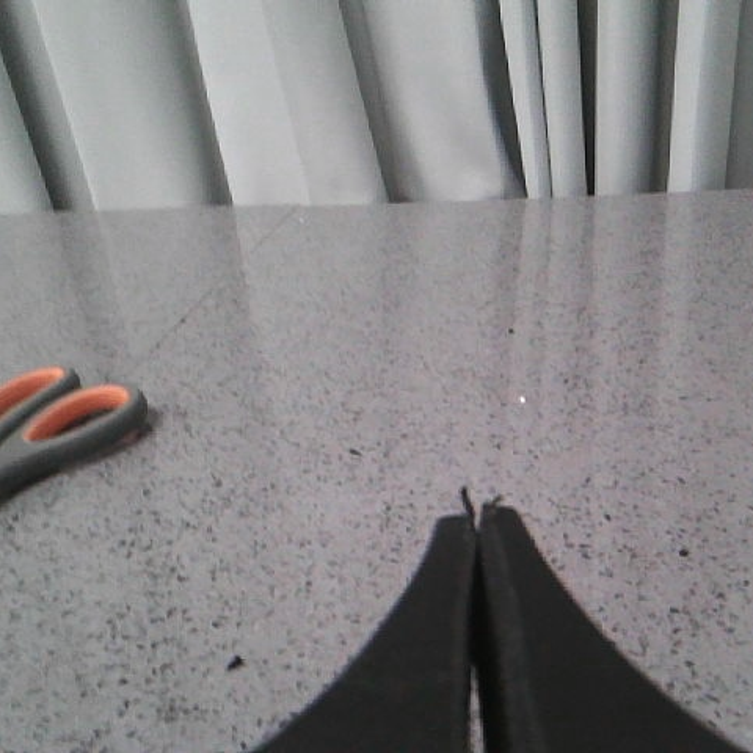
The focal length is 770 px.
Along where the gripper points, the separation between its tips and the scissors at pixel (x=38, y=424) is 7 in.
From the hand's current position, the scissors at pixel (x=38, y=424) is to the left.
